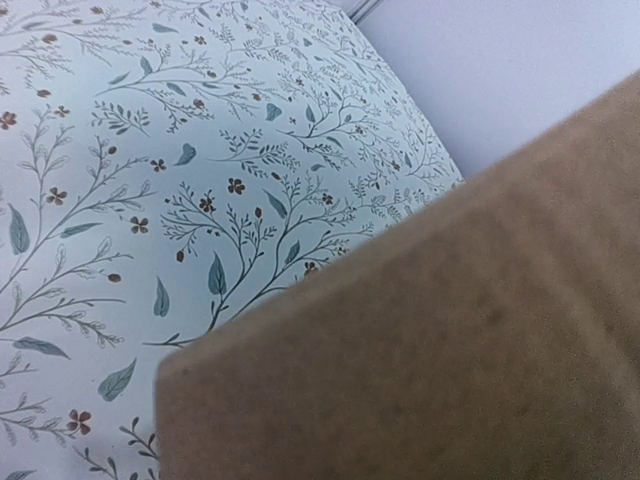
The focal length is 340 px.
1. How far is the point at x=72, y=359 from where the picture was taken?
About 150mm.
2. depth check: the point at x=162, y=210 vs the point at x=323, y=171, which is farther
The point at x=323, y=171 lies farther out.
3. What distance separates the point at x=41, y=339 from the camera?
It's roughly 142mm from the lens.
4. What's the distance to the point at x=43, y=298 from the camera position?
I'd estimate 152mm.
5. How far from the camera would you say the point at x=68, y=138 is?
That's 197mm.
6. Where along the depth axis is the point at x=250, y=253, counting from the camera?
The camera is 262mm from the point at x=250, y=253.
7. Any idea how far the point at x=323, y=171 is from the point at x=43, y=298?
Around 290mm, point to point.
